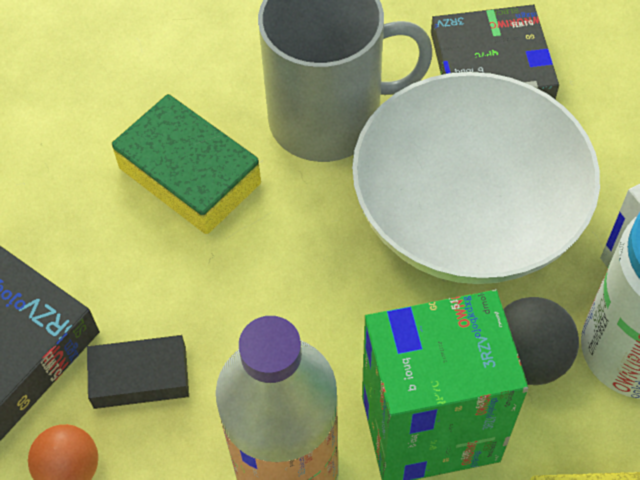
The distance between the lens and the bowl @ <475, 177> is 80 cm.
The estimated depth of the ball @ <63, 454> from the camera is 66 cm.
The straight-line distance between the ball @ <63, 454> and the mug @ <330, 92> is 29 cm.
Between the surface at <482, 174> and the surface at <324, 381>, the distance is 29 cm.
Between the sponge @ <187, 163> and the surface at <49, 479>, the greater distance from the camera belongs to the sponge @ <187, 163>.
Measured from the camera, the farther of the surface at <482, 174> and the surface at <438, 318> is the surface at <482, 174>.
